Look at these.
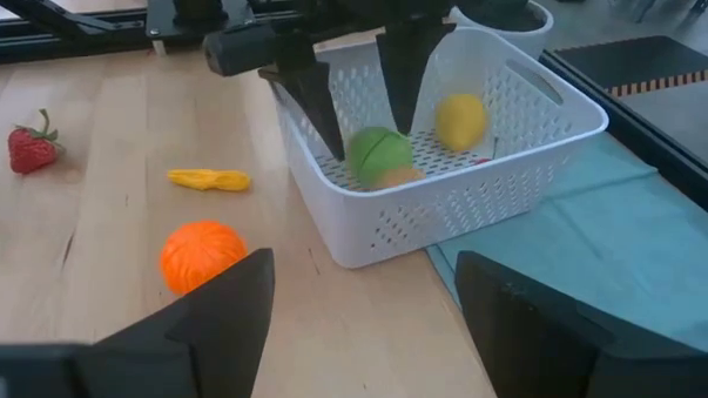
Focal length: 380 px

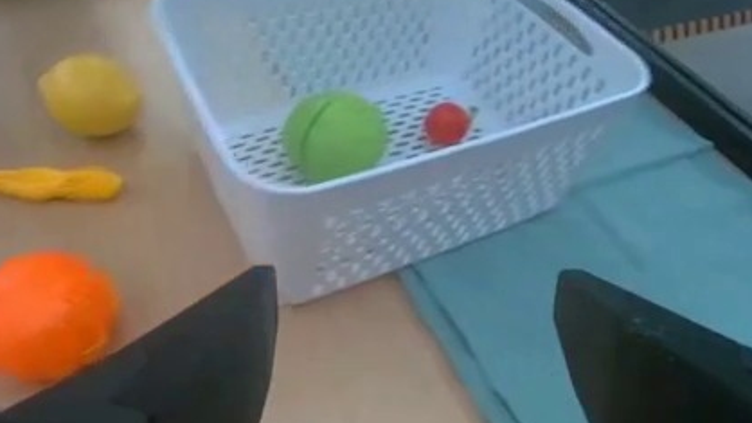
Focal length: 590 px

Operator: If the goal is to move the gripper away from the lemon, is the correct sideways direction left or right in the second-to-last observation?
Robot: left
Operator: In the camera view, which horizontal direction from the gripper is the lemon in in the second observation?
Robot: left
